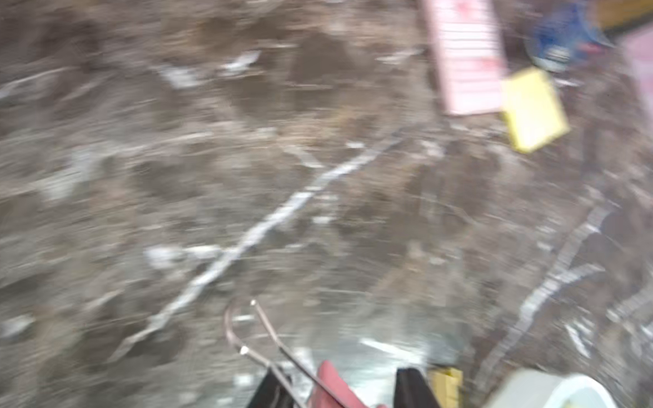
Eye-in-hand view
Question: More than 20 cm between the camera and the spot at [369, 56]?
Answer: yes

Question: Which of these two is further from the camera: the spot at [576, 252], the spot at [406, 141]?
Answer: Comparing the spot at [406, 141] and the spot at [576, 252], the more distant object is the spot at [576, 252].

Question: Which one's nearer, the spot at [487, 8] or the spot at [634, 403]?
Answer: Looking at the spot at [487, 8] and the spot at [634, 403], what sits nearer the lens is the spot at [487, 8].

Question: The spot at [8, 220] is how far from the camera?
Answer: The spot at [8, 220] has a depth from the camera of 24.5 cm.

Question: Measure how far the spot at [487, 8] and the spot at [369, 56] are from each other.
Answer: Measured point to point, the spot at [487, 8] and the spot at [369, 56] are 15.9 cm apart.

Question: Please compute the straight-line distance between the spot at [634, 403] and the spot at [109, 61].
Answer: The straight-line distance between the spot at [634, 403] and the spot at [109, 61] is 64.4 cm.

